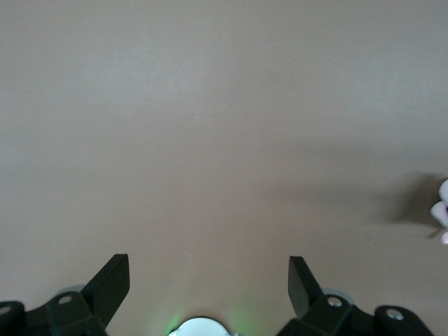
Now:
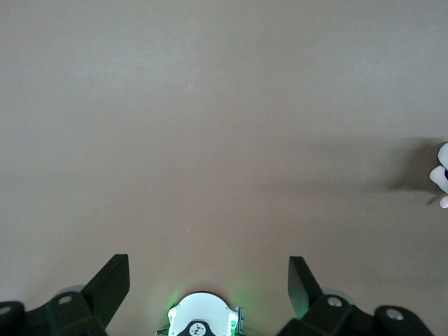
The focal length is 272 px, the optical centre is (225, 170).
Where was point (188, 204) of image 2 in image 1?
[191, 229]
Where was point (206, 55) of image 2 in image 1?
[213, 88]
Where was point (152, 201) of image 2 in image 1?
[156, 226]
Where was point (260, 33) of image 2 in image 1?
[265, 69]
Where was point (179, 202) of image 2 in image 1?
[182, 228]
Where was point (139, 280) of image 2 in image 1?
[140, 302]
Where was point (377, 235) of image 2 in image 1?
[378, 267]
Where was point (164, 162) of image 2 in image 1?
[169, 188]
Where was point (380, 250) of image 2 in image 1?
[381, 281]
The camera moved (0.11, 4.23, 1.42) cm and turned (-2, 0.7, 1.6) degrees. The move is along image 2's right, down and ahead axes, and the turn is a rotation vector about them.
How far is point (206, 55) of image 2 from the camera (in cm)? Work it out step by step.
Match in image 1: (213, 88)
Lens distortion: small
Corrected for the turn = (213, 88) rotated by (2, -0.7, -1.6) degrees = (207, 78)
Parallax in y = 78 − 55 = 23 px
Pixels from centre = 78 − 170 = -92 px
Depth = (focal length × move down − pixels from centre × move ahead) / parallax = (272 × 4.23 − (-92) × 1.42) / 23 = (1150.56 − (-130.64)) / 23 = 1281.2 / 23 = 55.7 cm
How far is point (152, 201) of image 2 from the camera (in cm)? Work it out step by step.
Match in image 1: (156, 226)
Lens distortion: small
Corrected for the turn = (156, 226) rotated by (2, -0.7, -1.6) degrees = (154, 218)
Parallax in y = 218 − 201 = 17 px
Pixels from centre = 218 − 170 = 48 px
Depth = (focal length × move down − pixels from centre × move ahead) / parallax = (272 × 4.23 − 48 × 1.42) / 17 = (1150.56 − 68.16) / 17 = 1082.4 / 17 = 63.7 cm
